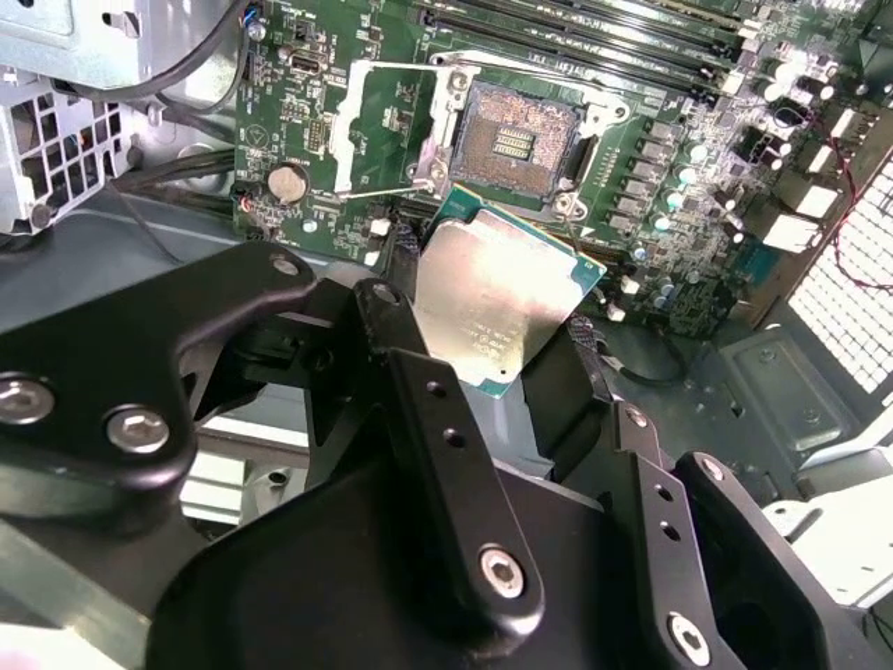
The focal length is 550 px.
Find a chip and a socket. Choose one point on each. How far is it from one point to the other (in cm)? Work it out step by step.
Chip: at (512, 285), depth ≈ 14.3 cm
Socket: at (519, 133), depth ≈ 28.3 cm
Gap in the image plane ≈ 9.2 cm
Depth gap = 28.3 - 14.3 = 14.0 cm
Total distance = √(gap in the image plane² + depth gap²) = √(9.2² + 14.0²) = 16.8 cm
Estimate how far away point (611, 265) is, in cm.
32.4
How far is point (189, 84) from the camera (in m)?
0.290
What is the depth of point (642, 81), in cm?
26.8
